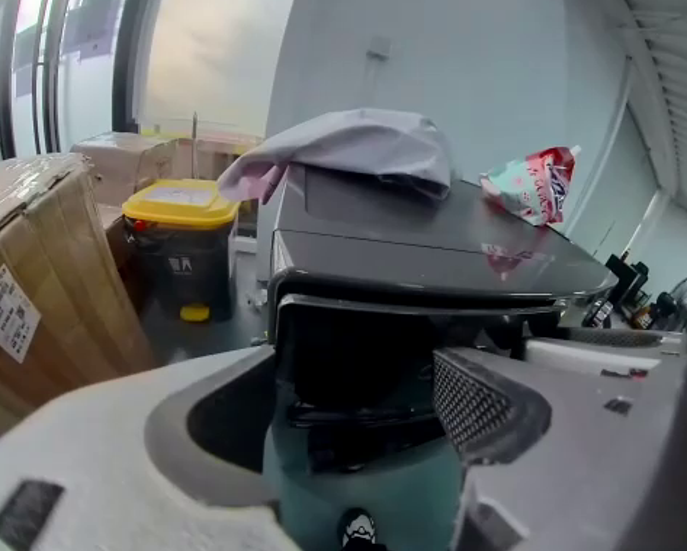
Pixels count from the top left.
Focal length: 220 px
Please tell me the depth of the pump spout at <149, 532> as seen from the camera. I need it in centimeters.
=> I can't find the pump spout in this picture.
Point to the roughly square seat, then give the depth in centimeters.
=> There isn't a roughly square seat in this view.
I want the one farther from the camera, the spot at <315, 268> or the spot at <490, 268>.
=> the spot at <490, 268>
